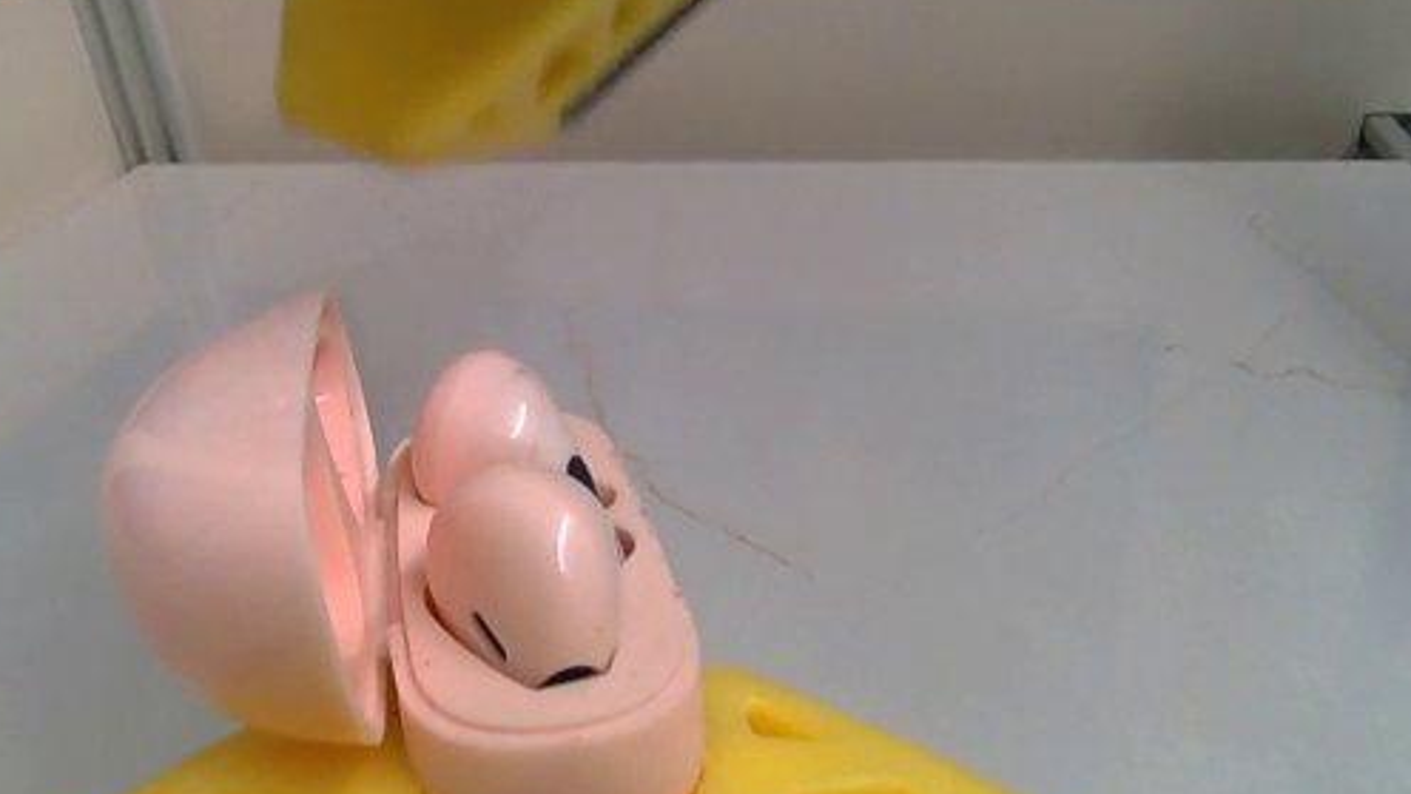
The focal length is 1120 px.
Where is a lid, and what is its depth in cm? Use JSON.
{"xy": [240, 479], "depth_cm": 6.5}
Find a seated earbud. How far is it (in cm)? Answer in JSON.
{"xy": [524, 567], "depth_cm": 6.9}
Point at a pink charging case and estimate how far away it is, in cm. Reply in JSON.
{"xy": [271, 564], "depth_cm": 6.3}
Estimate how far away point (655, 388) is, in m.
0.411
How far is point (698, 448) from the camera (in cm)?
37.4
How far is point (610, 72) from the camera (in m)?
0.134
